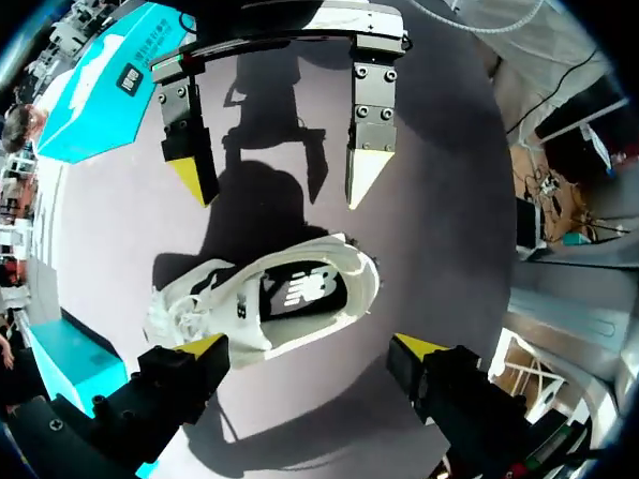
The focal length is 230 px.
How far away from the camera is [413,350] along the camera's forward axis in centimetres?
7.9

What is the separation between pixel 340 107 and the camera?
26.8 cm

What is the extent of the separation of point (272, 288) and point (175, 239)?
166 millimetres

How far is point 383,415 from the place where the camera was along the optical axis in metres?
0.247

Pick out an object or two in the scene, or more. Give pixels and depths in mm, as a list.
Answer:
- dark insole (303, 295): 219 mm

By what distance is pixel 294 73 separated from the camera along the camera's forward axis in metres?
0.272

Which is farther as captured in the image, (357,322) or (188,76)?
(357,322)

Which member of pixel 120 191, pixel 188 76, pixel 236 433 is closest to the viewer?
pixel 188 76

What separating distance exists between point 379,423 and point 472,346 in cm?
17.9

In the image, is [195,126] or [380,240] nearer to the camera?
[195,126]

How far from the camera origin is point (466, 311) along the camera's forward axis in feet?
0.825

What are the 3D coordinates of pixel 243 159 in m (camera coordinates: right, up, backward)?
(-0.096, 0.105, -0.268)

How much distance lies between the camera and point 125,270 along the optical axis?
0.267 metres

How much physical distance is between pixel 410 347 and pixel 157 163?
1.262ft

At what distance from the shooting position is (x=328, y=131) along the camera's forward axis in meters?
0.267

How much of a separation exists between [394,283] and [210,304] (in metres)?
0.201

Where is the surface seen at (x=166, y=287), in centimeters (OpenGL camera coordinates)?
(-18.3, -5.6, -22.3)

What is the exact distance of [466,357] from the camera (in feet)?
0.212
